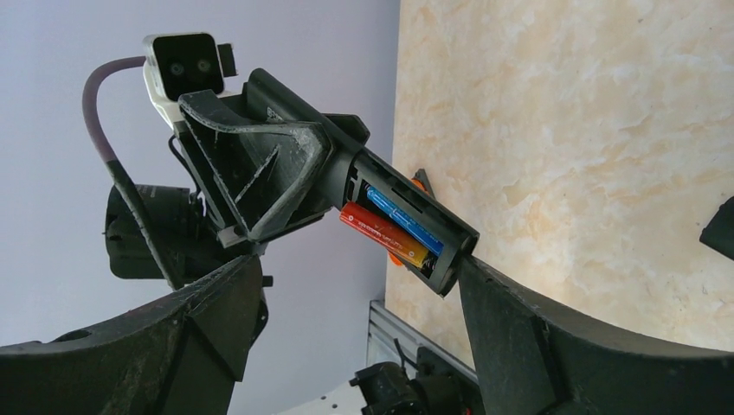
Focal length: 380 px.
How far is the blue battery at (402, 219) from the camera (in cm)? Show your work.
Real size ≈ 4.1 cm
Edges: (367, 190), (441, 251)
Apparent size = √((441 - 367)² + (251 - 190)²) = 96 px
Distance from the camera = focal length × real size / apparent size = 380 × 4.1 / 96 = 16.2 cm
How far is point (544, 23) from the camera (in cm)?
41.1
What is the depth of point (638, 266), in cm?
31.7
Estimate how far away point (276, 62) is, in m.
0.696
